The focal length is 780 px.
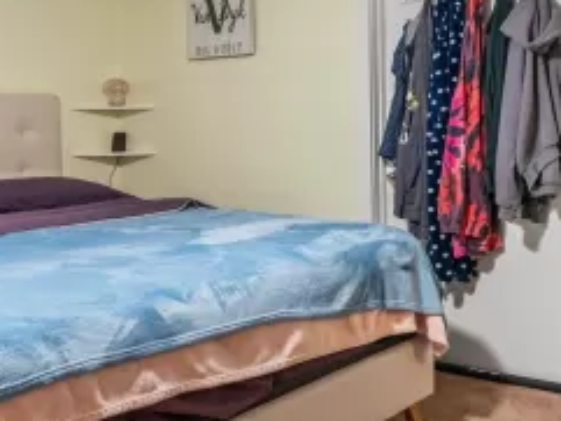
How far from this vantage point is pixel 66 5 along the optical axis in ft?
13.9

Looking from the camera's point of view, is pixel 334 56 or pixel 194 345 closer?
pixel 194 345

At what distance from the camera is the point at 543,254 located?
10.1 feet

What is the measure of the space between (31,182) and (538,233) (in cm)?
223

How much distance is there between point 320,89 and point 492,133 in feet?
3.17

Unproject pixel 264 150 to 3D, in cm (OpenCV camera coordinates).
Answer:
(-6, -31, 391)

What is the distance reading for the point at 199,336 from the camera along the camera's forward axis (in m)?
1.95

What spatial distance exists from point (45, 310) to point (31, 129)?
8.11 feet

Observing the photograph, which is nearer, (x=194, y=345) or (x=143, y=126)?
(x=194, y=345)

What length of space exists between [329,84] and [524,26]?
1055 mm

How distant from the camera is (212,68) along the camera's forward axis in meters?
4.07

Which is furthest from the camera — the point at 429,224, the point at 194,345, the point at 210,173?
the point at 210,173

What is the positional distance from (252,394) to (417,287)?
754 millimetres

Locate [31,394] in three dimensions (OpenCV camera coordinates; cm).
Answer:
(-47, 35, 166)

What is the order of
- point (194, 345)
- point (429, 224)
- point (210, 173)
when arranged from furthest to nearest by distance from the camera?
1. point (210, 173)
2. point (429, 224)
3. point (194, 345)

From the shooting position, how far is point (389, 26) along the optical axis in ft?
11.2

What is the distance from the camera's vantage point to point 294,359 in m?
2.22

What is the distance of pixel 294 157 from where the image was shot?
379 cm

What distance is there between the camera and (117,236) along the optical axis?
277 centimetres

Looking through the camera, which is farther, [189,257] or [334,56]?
[334,56]

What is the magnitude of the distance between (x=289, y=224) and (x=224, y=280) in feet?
2.61

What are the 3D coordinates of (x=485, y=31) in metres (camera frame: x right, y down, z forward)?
(0.83, -0.73, 3.00)

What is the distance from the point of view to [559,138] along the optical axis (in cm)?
278
